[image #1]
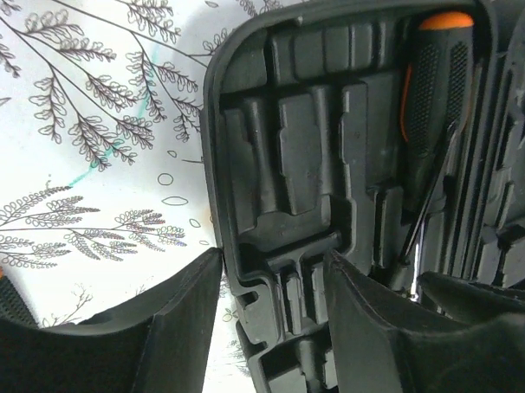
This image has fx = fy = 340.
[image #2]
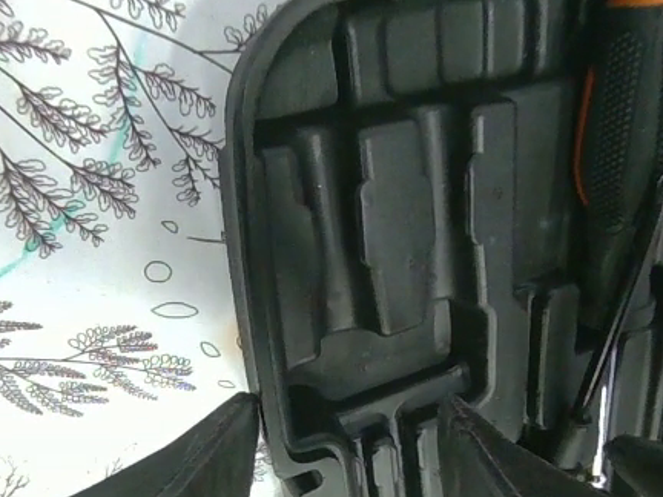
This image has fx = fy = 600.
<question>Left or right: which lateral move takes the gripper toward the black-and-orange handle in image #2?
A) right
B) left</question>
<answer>A) right</answer>
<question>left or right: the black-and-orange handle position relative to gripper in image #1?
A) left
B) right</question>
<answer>B) right</answer>
